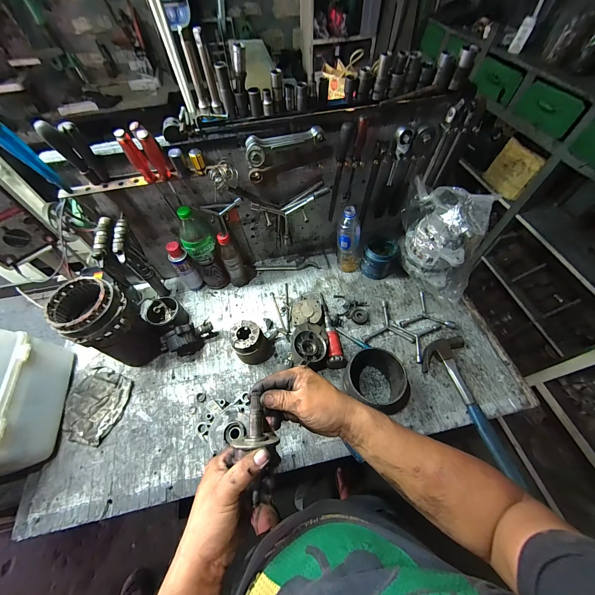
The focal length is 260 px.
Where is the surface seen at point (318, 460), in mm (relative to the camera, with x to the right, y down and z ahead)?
(45, 346, 547)

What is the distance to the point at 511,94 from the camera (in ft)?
3.572

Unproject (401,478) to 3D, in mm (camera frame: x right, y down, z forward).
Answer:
(137, 240, 342)

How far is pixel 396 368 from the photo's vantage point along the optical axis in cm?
55.7

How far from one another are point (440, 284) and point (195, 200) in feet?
2.192

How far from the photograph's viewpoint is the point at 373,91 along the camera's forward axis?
498mm

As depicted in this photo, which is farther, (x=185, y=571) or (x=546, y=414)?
(x=546, y=414)

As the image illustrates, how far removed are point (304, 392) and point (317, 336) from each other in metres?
0.278

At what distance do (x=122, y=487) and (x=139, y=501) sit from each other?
0.051 meters

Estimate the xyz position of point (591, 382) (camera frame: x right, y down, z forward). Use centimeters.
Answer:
(104.4, 30.2, 91.7)

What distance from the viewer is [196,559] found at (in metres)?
0.269

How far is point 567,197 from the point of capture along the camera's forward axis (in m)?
1.132

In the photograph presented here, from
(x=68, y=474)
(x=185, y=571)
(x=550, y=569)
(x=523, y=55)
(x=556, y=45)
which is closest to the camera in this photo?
(x=550, y=569)

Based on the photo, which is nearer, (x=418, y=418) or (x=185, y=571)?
(x=185, y=571)

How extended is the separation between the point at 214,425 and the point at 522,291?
1.560 metres

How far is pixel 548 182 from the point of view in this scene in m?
1.113

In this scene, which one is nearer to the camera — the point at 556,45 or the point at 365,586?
the point at 365,586

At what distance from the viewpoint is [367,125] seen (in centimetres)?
52.6

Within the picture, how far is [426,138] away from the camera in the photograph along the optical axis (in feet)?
1.850

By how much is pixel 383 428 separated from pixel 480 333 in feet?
1.667

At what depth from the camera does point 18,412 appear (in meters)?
0.527

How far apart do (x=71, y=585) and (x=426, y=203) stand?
1.947m

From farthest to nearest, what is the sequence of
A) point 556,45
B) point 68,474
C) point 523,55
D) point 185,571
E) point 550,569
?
point 523,55, point 556,45, point 68,474, point 185,571, point 550,569
